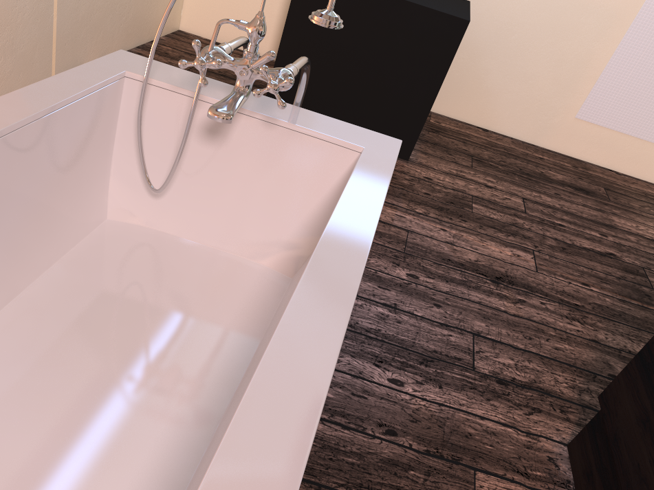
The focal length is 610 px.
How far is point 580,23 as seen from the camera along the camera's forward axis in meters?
3.90

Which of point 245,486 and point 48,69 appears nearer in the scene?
point 245,486

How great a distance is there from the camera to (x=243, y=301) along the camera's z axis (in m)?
1.48

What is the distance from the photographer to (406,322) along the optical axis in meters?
2.11

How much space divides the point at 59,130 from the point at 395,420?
1.14 metres

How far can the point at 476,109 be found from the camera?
430 centimetres

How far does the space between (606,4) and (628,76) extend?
1.61ft

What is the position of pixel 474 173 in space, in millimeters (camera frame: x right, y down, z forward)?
(856, -413, 3534)

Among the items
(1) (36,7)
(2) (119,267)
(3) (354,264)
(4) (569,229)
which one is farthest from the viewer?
(4) (569,229)

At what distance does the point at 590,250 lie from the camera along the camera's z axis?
3.04m

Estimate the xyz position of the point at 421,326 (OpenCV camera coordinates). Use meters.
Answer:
(0.33, 0.28, 2.12)

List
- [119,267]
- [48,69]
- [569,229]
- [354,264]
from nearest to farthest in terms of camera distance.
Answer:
[354,264] < [119,267] < [48,69] < [569,229]

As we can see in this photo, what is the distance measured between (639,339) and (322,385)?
2.10 meters

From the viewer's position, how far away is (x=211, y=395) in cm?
121

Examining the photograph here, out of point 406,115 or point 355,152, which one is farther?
point 406,115

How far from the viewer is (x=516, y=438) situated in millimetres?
1781

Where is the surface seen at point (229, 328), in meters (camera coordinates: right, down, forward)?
(-0.22, 0.19, 1.39)

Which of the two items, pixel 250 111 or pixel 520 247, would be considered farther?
pixel 520 247

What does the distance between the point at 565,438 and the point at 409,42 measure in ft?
6.79

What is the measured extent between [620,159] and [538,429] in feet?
10.0

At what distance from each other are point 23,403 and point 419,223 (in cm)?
200

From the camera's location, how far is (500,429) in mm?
1793

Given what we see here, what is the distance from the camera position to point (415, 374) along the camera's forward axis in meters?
1.90
